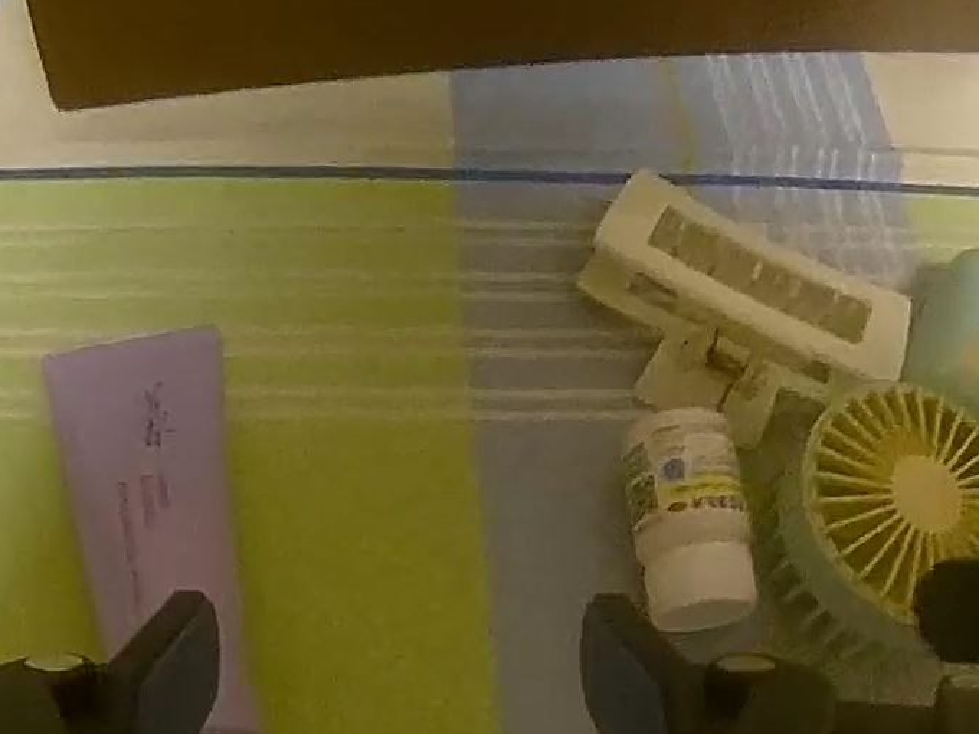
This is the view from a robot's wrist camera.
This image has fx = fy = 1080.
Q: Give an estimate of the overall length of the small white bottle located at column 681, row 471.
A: 5.1 cm
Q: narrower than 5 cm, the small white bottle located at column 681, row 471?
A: yes
